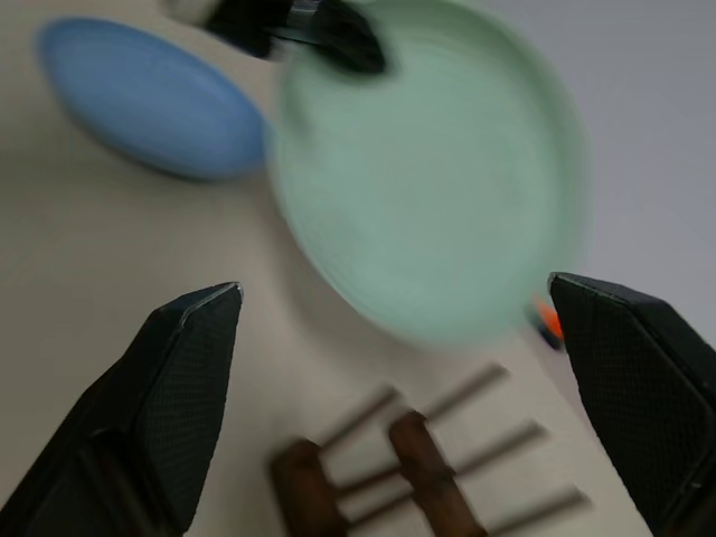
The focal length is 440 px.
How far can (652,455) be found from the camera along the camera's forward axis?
0.068 metres

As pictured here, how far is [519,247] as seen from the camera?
11.00 inches

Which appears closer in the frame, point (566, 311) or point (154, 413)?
point (154, 413)

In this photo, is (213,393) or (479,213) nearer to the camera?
(213,393)

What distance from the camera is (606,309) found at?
0.262 ft

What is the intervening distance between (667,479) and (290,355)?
0.785ft

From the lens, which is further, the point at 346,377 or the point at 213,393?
the point at 346,377

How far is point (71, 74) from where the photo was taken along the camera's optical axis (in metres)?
0.334

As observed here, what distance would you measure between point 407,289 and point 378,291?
1.8 centimetres

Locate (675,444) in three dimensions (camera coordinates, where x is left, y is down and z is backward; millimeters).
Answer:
(-47, 26, -63)

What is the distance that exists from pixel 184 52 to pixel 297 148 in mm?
267

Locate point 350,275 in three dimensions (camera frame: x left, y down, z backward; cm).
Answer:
(0.1, 0.5, -25.9)

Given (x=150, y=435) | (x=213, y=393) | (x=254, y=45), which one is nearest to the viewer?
(x=150, y=435)

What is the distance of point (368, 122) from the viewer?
0.259 meters

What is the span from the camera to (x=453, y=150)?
271 millimetres

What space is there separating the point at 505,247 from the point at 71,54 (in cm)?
36.1

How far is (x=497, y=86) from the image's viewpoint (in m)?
0.273

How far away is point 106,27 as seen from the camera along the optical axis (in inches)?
14.67

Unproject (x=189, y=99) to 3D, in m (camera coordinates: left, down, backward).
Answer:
(0.155, -0.161, -0.418)

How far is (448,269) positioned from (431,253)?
0.014 m

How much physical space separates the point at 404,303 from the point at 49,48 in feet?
1.065

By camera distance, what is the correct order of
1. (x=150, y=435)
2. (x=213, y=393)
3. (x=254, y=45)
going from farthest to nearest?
(x=254, y=45), (x=213, y=393), (x=150, y=435)

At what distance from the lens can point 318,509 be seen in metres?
0.220
